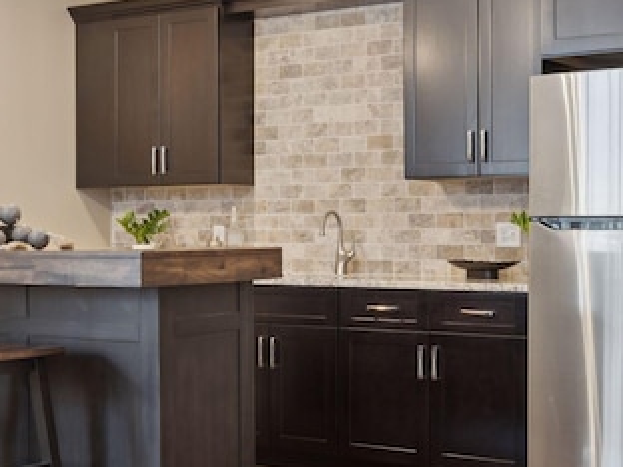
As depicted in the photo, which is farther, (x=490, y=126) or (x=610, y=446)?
(x=490, y=126)

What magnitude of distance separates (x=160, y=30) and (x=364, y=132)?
1.21 metres

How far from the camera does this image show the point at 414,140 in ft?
18.5

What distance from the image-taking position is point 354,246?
20.2 feet

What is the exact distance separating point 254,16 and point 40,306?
2.89 meters

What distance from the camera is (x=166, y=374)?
3.67 metres

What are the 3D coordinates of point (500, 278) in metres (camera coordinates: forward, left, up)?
(5.66, -0.85, -0.20)

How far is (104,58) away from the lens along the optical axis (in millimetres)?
6623

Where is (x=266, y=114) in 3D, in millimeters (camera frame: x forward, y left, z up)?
(6442, 232, 612)

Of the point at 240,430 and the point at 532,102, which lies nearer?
the point at 240,430

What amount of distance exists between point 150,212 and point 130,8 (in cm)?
111

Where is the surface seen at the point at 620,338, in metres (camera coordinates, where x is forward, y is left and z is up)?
(4.51, -1.10, -0.37)

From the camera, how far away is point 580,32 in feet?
15.7

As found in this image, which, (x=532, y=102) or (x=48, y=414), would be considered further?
(x=532, y=102)

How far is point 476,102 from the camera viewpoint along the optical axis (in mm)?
5452

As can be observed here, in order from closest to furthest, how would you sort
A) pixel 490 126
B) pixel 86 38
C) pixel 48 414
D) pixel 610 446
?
pixel 48 414, pixel 610 446, pixel 490 126, pixel 86 38

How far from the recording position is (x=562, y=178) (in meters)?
4.63

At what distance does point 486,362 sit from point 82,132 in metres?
2.73

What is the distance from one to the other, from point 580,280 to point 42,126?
10.4 ft

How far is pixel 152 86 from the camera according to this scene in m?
6.47

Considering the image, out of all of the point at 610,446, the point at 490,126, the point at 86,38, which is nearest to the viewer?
the point at 610,446

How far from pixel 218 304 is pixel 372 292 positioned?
161 centimetres

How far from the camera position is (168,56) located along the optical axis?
21.0 ft
